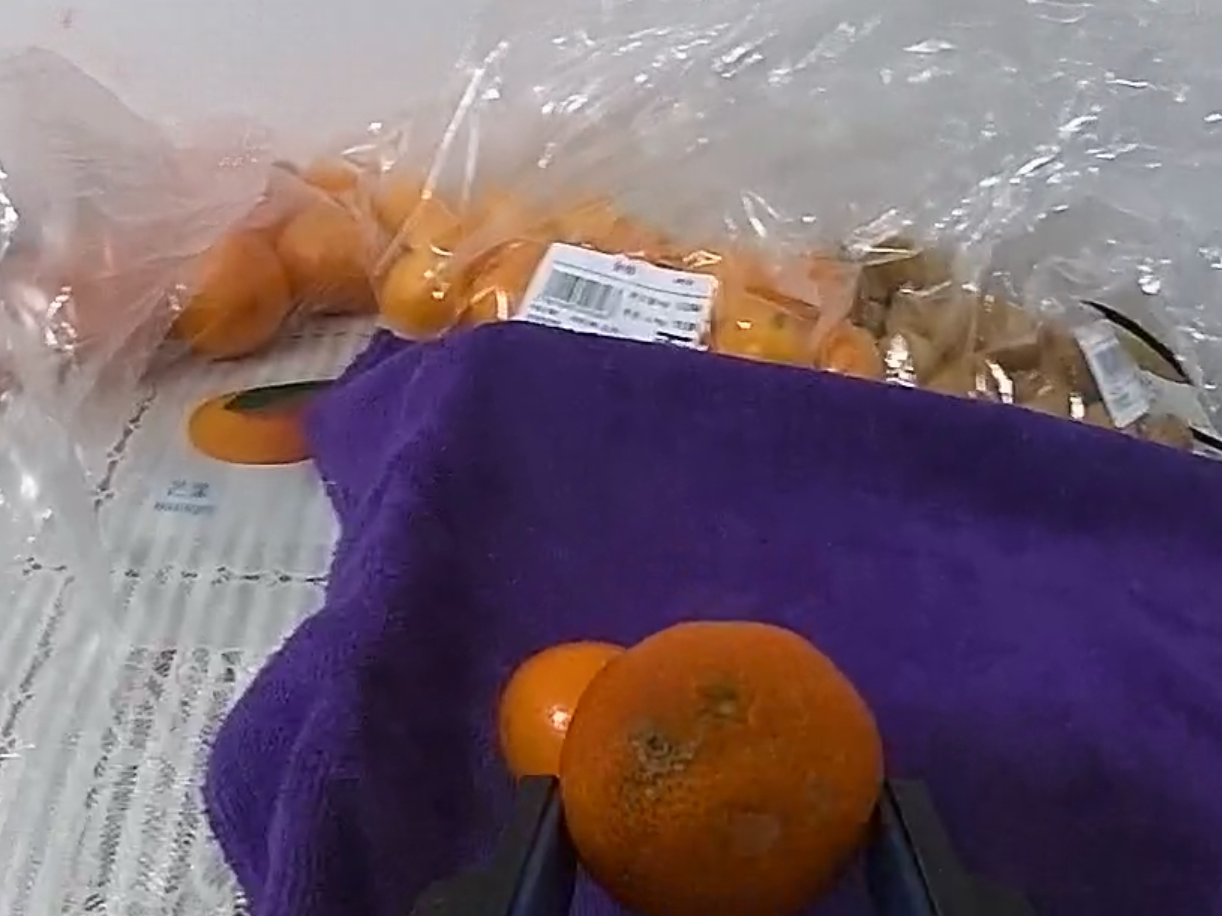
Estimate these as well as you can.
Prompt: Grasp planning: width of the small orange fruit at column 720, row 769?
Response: 39 millimeters.

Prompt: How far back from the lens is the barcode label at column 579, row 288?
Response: 275 millimeters.

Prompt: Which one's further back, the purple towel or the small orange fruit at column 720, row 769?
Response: The purple towel.

